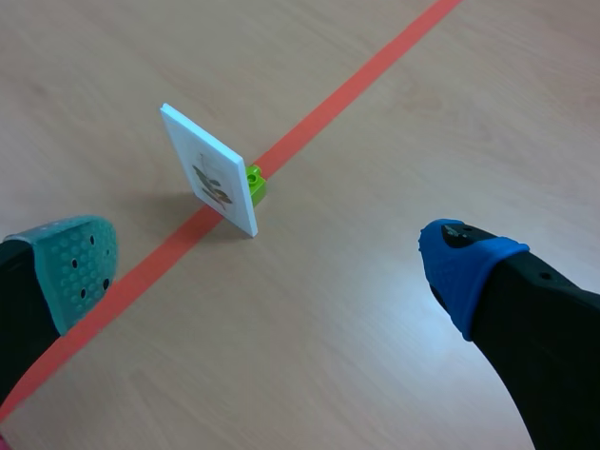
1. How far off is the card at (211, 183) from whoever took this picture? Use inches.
~10.1 in
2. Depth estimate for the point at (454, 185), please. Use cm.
~31.1 cm
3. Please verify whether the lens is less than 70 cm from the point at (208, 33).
yes
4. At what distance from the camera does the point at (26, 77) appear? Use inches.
~14.3 in
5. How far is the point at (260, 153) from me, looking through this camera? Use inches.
~12.8 in
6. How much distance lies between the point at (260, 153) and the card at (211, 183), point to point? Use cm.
~8.0 cm
